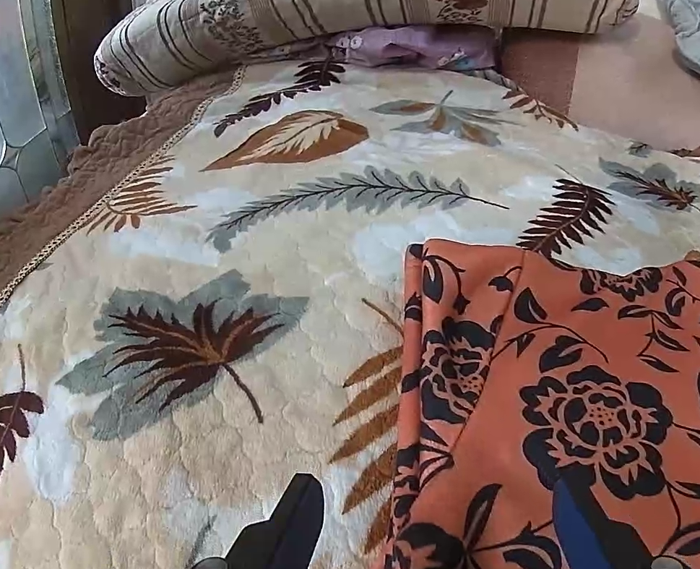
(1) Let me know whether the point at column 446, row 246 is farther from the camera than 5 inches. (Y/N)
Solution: Y
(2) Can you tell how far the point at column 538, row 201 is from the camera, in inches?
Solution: Its depth is about 15.5 inches.
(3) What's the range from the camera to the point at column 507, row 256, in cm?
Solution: It's 25.2 centimeters away.
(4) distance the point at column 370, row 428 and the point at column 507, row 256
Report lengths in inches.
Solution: 5.0 inches
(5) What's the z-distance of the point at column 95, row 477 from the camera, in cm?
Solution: I'd estimate 19.9 centimeters.
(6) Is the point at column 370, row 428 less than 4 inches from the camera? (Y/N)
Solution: N
